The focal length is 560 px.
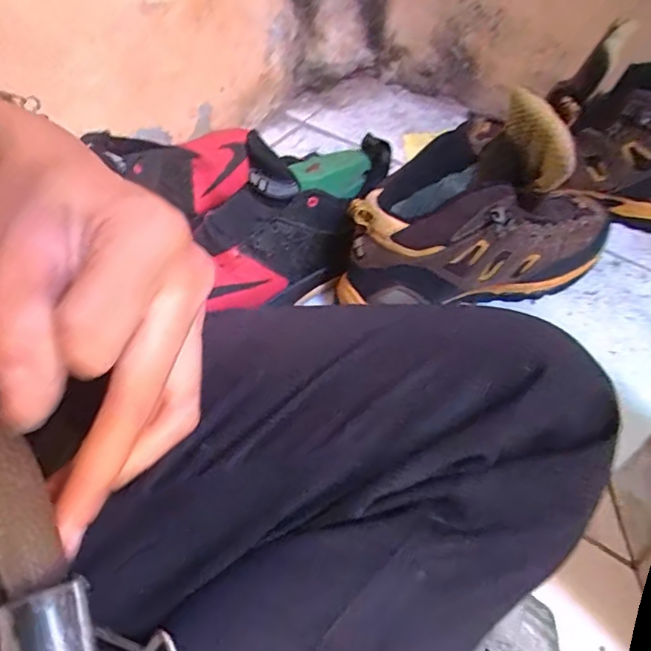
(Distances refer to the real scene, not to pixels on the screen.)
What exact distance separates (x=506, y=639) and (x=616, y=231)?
46.3 cm

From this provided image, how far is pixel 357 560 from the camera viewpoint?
23.8 centimetres

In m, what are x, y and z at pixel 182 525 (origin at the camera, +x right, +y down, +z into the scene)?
(-0.064, 0.090, 0.254)

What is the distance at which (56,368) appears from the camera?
6.24 inches

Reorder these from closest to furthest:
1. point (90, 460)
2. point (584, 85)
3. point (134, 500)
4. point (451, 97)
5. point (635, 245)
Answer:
1. point (90, 460)
2. point (134, 500)
3. point (584, 85)
4. point (635, 245)
5. point (451, 97)

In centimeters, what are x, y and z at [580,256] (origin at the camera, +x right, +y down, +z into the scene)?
(24.9, -6.8, 55.0)

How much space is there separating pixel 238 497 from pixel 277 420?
0.04m

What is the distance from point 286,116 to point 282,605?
2.237 feet

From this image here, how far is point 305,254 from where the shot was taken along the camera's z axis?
0.52 m

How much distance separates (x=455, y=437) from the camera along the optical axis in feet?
0.79

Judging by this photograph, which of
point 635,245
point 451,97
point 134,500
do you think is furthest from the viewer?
point 451,97

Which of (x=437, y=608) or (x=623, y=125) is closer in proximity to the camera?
(x=437, y=608)

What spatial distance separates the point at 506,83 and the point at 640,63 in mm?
173

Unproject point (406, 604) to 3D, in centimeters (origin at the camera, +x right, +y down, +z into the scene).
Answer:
(3.4, 11.7, 23.7)

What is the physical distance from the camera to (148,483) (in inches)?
10.19

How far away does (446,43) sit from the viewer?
2.330ft

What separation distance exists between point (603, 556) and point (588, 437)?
22.1cm

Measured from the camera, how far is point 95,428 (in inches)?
7.06

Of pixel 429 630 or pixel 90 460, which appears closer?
pixel 90 460

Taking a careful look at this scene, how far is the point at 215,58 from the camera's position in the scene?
2.132ft

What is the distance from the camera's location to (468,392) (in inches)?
9.75

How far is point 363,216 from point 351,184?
102 millimetres

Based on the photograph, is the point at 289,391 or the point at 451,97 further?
the point at 451,97
